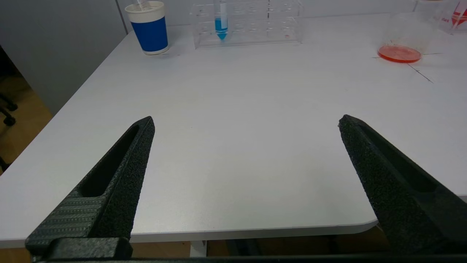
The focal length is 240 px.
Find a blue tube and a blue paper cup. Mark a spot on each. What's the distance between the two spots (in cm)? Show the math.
Blue tube: pixel (220, 22), depth ≈ 51.3 cm
Blue paper cup: pixel (149, 27), depth ≈ 47.6 cm
Gap across the image ≈ 14.6 cm
Depth gap = 51.3 - 47.6 = 3.7 cm
Total distance = √(gap across the image² + depth gap²) = √(14.6² + 3.7²) = 15.1 cm
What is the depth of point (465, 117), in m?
0.307
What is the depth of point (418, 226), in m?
0.069
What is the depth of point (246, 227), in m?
0.216
